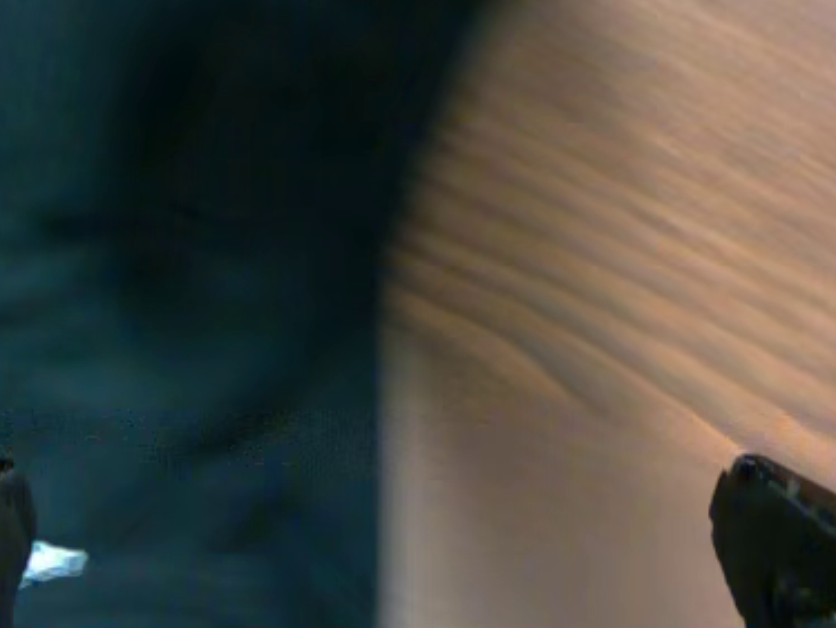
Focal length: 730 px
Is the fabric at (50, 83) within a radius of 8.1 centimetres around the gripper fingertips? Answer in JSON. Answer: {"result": false}
